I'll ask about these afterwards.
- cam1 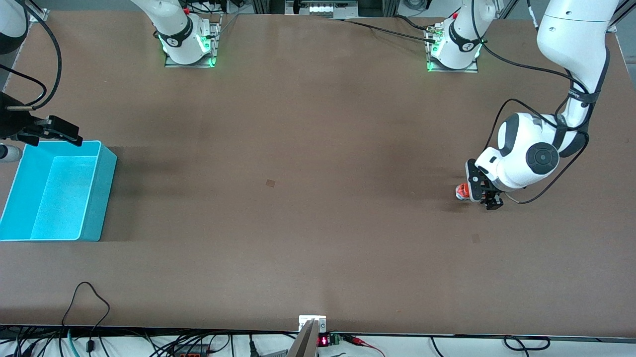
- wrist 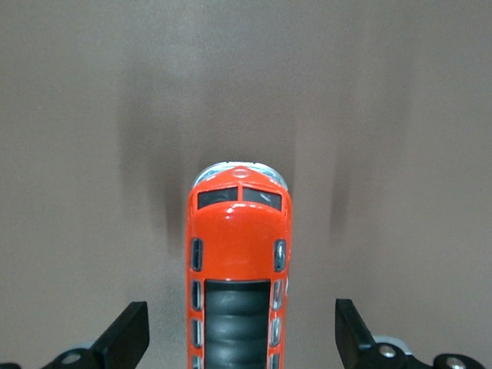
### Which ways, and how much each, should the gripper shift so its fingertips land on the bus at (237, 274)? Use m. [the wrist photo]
0.000 meters left, 0.029 meters up, 0.032 meters back

